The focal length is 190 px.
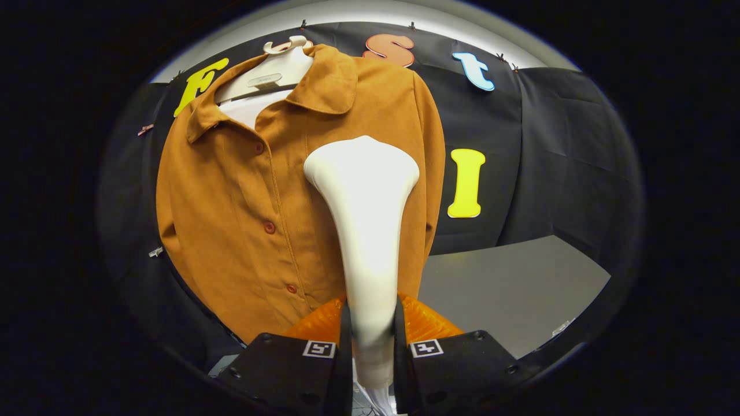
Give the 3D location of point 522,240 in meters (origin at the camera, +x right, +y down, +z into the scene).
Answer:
(0.731, 0.137, 0.717)

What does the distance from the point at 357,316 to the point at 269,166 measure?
174mm

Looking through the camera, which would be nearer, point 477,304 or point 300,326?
point 300,326

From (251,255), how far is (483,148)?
2.656 feet

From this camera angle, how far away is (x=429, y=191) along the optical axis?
19.8cm

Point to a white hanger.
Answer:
(272,75)

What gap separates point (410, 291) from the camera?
8.57 inches

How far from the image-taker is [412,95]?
0.173 m

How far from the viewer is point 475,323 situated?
18.9cm

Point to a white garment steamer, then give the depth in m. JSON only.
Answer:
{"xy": [367, 219], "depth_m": 0.112}

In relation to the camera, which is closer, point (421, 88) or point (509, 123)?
point (421, 88)

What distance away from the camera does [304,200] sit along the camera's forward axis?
18.4cm

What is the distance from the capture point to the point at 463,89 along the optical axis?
1.660 ft

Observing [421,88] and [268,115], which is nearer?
[268,115]

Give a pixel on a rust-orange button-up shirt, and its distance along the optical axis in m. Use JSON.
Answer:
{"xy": [243, 196], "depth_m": 0.171}

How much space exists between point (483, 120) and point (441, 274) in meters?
0.689

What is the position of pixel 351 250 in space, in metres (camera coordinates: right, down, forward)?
(-0.014, 0.024, 0.111)

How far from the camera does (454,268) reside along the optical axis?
1.047 ft

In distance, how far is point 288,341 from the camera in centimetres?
6.1

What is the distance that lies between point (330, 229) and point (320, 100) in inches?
6.03
